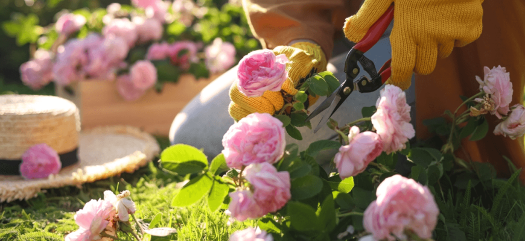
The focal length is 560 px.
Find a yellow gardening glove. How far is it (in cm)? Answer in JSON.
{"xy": [297, 75], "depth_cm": 69.1}
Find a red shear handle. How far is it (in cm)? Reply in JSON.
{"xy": [375, 31], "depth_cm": 67.3}
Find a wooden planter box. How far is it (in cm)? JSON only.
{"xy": [135, 111], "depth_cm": 142.6}
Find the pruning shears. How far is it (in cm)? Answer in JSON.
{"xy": [355, 70], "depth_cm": 66.7}
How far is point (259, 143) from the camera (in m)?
0.554
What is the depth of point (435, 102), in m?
0.847
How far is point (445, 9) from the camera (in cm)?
67.4
